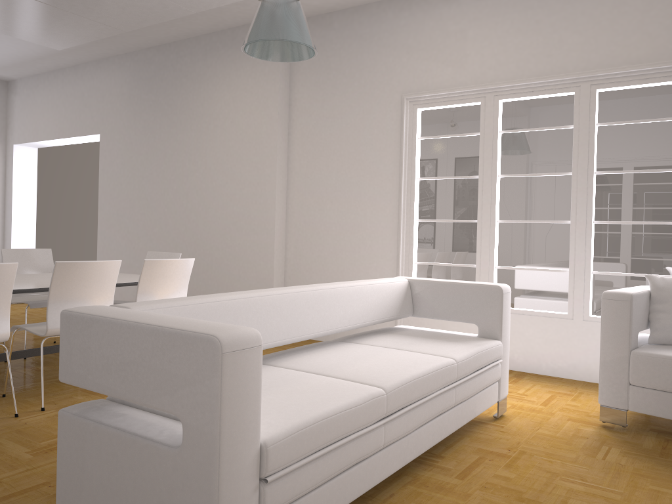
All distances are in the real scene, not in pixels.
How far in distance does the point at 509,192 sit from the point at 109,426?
4097mm

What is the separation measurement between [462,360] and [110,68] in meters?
6.90

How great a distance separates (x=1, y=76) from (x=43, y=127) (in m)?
1.22

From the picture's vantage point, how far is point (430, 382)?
8.95 feet

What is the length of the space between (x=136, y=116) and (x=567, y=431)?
6451 mm

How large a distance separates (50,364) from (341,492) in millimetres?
3579

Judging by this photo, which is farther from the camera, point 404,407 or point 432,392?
point 432,392

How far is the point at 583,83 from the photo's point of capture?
15.6ft

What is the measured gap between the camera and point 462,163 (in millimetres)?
5390

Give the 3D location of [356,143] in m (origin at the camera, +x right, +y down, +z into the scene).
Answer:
(0.21, -0.99, 5.98)

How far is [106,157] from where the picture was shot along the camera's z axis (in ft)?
26.4

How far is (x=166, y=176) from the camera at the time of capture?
7.34 meters

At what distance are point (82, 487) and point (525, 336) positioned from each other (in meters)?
3.93

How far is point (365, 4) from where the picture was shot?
594cm

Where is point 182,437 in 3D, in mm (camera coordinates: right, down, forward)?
(-446, 575, 1693)

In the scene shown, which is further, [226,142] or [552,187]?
[226,142]

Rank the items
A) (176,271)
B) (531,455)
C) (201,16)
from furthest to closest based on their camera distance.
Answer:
(201,16), (176,271), (531,455)

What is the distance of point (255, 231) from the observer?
6.50m

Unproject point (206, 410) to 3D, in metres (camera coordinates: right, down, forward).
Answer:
(-0.36, 0.48, 1.64)

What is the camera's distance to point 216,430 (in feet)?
5.30

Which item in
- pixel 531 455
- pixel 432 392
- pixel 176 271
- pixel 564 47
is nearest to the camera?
pixel 432 392

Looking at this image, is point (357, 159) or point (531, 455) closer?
point (531, 455)

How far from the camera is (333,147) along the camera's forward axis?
6.14 metres
